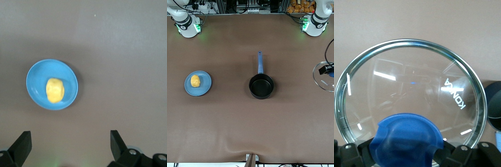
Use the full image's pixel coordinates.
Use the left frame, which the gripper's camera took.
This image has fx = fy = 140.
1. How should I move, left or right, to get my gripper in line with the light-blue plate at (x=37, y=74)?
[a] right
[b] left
b
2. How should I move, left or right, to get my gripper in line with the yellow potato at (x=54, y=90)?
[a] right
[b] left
b
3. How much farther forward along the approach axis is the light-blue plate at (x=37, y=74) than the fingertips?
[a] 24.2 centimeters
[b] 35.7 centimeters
b
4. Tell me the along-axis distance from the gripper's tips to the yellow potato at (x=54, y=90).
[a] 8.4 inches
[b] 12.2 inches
b
